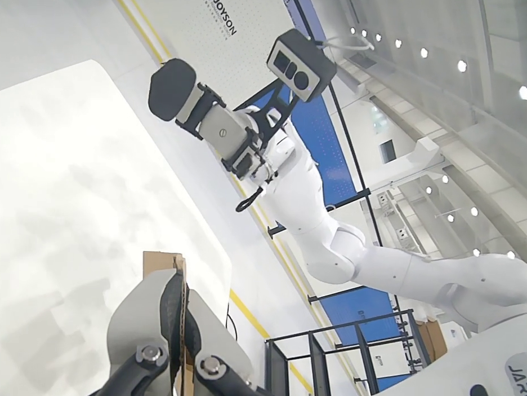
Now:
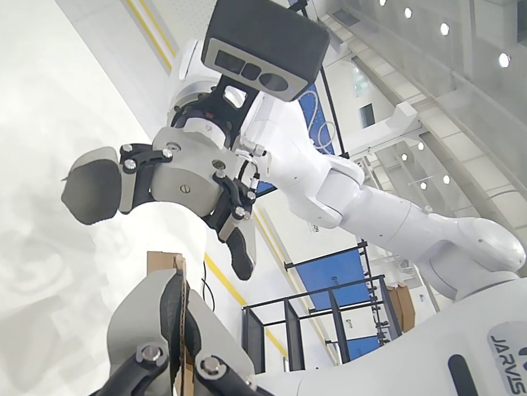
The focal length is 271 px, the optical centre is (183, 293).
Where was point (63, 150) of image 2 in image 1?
[113, 198]
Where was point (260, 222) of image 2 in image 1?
[281, 254]
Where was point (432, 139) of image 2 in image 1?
[456, 172]
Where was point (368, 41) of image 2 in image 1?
[385, 81]
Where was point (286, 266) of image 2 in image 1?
[309, 299]
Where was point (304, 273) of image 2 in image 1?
[329, 307]
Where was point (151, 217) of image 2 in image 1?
[183, 253]
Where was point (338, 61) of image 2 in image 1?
[355, 101]
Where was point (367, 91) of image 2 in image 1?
[387, 128]
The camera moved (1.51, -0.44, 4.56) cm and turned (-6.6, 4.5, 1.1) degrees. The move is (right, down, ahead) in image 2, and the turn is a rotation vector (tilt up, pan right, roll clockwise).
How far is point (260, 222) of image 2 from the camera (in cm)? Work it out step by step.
In image 1: (281, 254)
Lens distortion: small
Corrected for the turn = (281, 254) rotated by (6.6, -4.5, -1.1) degrees = (258, 221)
Shift in x = 258 - 260 = -2 px, too small to triangulate
Depth ≈ 345.5 cm
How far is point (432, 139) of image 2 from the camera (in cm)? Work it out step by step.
In image 1: (456, 172)
Lens distortion: too large to triangulate
Depth ≈ 400.8 cm
